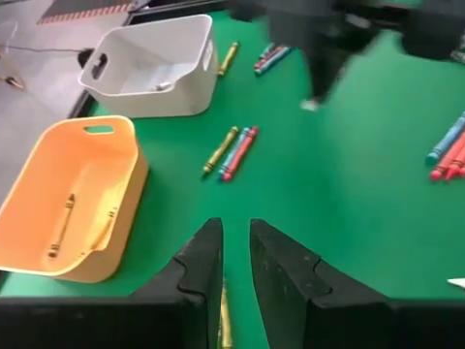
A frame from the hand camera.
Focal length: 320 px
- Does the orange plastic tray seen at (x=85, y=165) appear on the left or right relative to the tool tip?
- That's left.
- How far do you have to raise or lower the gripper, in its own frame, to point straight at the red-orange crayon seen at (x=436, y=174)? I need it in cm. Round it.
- Go 5cm down.
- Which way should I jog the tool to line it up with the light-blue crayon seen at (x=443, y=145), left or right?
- The answer is right.
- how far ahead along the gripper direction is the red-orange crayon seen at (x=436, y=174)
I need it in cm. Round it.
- Close to 21cm.
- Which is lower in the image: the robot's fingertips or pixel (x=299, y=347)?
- Pixel (x=299, y=347) is lower in the image.
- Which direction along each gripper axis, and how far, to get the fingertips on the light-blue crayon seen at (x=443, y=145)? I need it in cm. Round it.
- Move the gripper 24cm right, 3cm down and 23cm forward.
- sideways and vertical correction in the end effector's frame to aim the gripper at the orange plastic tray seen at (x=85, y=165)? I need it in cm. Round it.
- Move the gripper 20cm left and 9cm down.
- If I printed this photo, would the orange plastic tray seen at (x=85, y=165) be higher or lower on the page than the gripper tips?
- The orange plastic tray seen at (x=85, y=165) is higher in the photo.
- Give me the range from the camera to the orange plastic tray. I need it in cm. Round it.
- It's about 47cm away.
